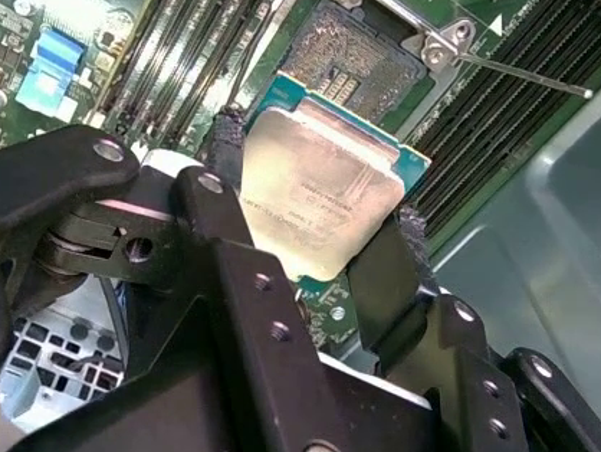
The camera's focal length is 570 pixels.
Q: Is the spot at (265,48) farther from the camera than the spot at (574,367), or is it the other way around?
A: spot at (265,48)
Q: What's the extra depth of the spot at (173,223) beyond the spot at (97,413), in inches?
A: 1.7
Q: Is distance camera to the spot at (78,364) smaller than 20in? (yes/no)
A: yes
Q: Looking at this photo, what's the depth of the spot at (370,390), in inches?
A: 3.5
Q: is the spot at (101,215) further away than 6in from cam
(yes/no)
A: no
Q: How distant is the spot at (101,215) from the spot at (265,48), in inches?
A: 5.8
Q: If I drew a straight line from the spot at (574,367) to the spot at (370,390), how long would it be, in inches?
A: 5.1
